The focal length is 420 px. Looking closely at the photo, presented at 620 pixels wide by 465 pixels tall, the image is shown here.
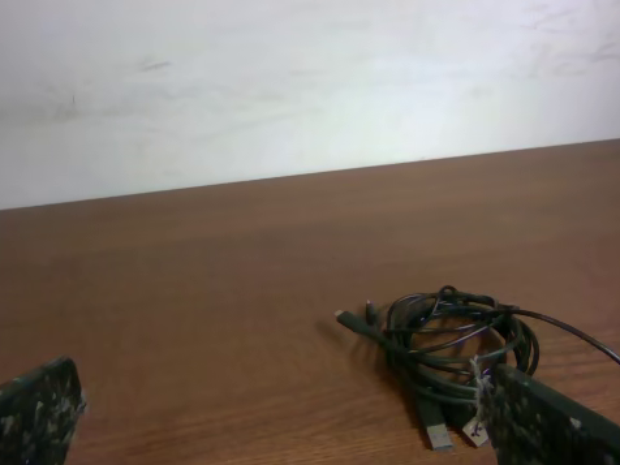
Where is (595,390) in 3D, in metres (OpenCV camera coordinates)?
(0.196, 0.108, 0.296)

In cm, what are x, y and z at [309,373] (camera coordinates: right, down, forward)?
(-0.1, 10.4, 31.3)

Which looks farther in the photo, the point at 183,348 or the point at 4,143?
the point at 4,143

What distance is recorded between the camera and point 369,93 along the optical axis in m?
0.607

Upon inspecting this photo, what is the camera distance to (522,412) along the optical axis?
0.275 ft

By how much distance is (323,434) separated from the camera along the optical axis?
0.270 m

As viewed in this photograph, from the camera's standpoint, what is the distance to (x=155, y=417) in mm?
281

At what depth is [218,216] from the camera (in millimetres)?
533

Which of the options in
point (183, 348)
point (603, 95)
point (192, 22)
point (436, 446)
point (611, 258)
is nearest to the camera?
point (436, 446)

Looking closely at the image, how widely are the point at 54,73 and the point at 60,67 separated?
1.2cm

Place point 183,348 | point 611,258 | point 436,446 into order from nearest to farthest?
point 436,446
point 183,348
point 611,258

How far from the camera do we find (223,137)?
59.2 cm

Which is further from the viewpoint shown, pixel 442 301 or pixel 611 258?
pixel 611 258

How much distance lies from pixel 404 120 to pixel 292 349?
428 mm

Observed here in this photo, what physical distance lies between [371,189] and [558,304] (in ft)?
0.916

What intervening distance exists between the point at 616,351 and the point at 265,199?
404mm

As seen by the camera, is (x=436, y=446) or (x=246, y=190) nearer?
(x=436, y=446)

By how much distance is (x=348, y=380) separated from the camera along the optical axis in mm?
306

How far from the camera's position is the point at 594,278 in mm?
404

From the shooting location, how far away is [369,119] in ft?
2.050

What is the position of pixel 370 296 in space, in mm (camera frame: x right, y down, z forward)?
(55, 58, 388)

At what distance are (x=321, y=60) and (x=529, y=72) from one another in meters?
0.321

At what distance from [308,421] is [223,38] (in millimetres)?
463
